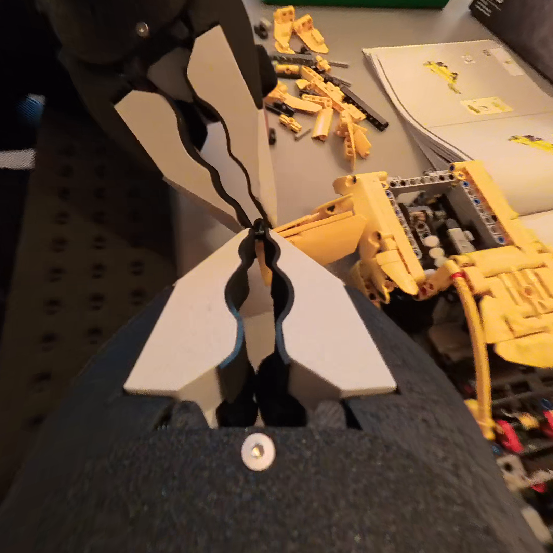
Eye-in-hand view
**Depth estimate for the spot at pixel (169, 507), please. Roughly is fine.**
Roughly 4 cm.

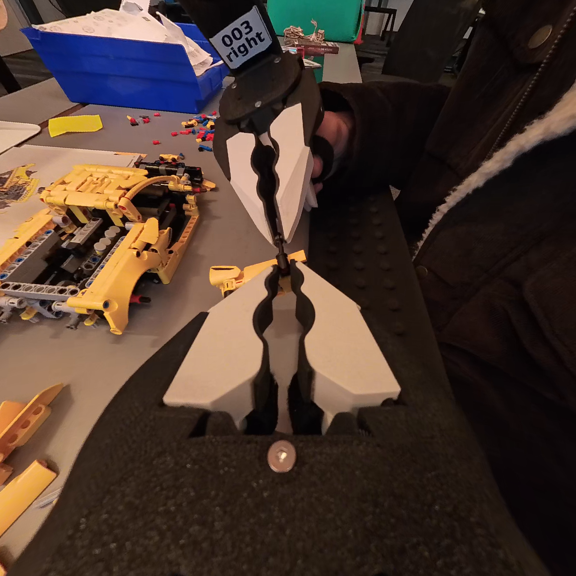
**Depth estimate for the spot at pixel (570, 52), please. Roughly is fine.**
Roughly 15 cm.

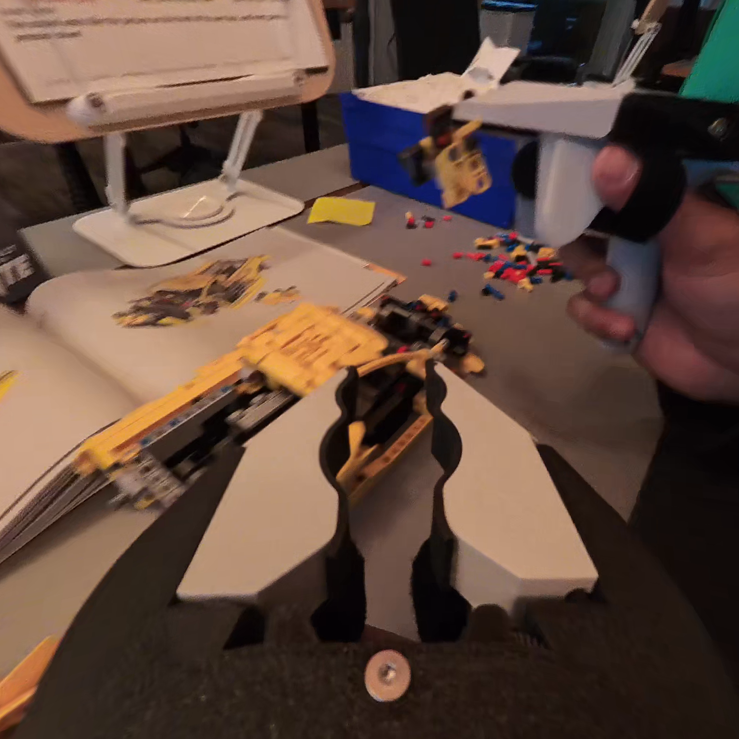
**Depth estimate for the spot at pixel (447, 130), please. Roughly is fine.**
Roughly 18 cm.

